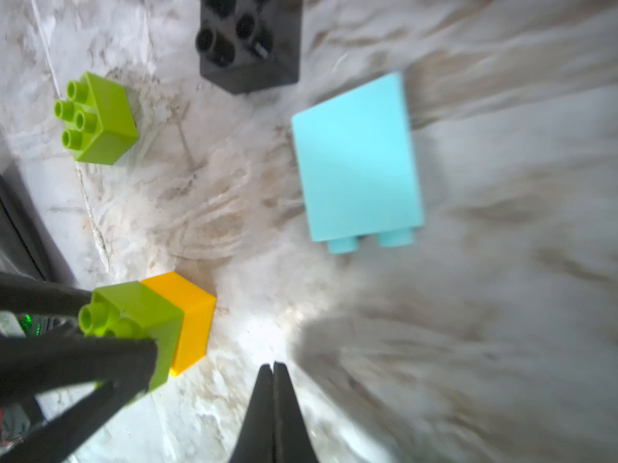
(1) Working up from the photo's lower edge, would the light blue brick at (357, 160) be met later than the black brick at (248, 44)?
Solution: no
(2) Reading the image from its top edge downward, does the black brick at (248, 44) come after the light blue brick at (357, 160)?
Solution: no
(3) Scanning the image from right to left, is the loose lime brick at (101, 119) passed before the black brick at (248, 44)?
Solution: no
(4) If you rotated the image a full 360 degrees, which side of the black brick at (248, 44) would the light blue brick at (357, 160) be on, right or left?
Solution: right
(5) If an editor dragged the two together until they overlapped, respecting occlusion by depth, which of the black brick at (248, 44) or the loose lime brick at (101, 119) would stay fully visible?
Solution: the black brick
(6) Which is horizontally closer to the left edge of the image, the loose lime brick at (101, 119) or the light blue brick at (357, 160)?
Solution: the loose lime brick
